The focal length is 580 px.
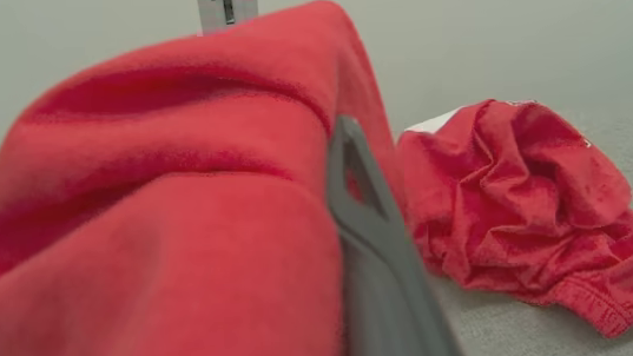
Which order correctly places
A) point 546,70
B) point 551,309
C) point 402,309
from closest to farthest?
point 402,309 < point 551,309 < point 546,70

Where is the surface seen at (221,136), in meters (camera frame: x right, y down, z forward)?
(-0.014, -0.006, 0.083)

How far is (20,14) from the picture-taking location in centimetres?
72.1

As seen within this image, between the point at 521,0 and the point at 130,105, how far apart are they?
89.7 centimetres

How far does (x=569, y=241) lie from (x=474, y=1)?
593mm

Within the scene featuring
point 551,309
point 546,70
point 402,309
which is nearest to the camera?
point 402,309

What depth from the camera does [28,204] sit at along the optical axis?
0.306 feet

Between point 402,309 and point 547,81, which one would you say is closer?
point 402,309

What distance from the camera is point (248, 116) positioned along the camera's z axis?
88mm

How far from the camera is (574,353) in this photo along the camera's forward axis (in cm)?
33.7

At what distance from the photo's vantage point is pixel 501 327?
1.179ft

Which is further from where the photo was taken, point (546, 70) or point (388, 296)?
point (546, 70)

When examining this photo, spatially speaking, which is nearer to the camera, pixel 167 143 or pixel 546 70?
pixel 167 143

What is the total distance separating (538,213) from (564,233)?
27 mm

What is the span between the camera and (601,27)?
935 millimetres

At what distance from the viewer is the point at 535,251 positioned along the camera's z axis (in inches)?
13.99

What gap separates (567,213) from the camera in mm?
358

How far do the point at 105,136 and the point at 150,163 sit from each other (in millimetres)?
11

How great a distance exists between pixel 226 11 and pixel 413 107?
1.090 feet

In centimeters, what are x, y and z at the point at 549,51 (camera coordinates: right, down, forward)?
(37.8, -20.5, 93.2)

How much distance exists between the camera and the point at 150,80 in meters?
0.095

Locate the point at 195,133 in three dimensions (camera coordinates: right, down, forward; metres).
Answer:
(-0.018, -0.006, 0.084)

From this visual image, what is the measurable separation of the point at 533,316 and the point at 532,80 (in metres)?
0.674
